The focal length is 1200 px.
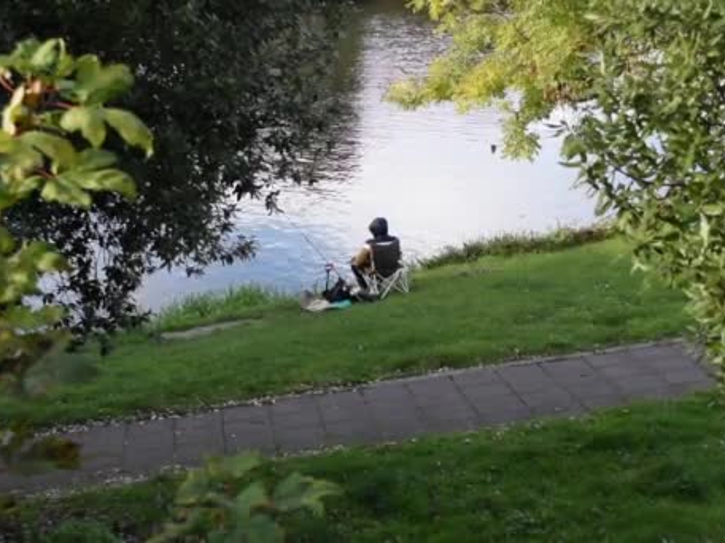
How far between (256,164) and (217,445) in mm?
2640

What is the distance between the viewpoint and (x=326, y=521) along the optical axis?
5.93 meters

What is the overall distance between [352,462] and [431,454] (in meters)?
0.48

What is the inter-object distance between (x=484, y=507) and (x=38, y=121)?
445 cm

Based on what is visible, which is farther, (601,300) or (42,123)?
(601,300)

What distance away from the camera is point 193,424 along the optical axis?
824cm

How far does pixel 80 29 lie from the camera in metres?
5.02

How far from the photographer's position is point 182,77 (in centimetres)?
526

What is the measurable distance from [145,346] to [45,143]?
33.8 feet

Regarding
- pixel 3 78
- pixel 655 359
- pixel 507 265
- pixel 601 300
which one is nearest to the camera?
pixel 3 78

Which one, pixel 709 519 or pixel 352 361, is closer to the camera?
pixel 709 519

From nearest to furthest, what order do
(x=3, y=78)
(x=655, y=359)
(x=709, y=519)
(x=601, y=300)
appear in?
(x=3, y=78)
(x=709, y=519)
(x=655, y=359)
(x=601, y=300)

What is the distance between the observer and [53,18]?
4.99 metres

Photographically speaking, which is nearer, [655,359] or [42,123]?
[42,123]

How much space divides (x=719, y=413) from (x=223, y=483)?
5.59 metres

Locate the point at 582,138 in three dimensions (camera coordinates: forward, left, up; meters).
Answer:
(3.98, -0.74, 0.44)

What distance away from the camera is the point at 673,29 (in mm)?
3764

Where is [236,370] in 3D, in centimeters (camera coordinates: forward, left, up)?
(965, 102, -80)

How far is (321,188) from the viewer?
22.5 m

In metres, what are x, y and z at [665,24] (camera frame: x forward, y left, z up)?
(3.81, -0.97, 0.79)

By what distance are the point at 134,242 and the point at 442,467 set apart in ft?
7.24

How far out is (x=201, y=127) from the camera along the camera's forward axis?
214 inches

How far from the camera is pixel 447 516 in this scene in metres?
5.92
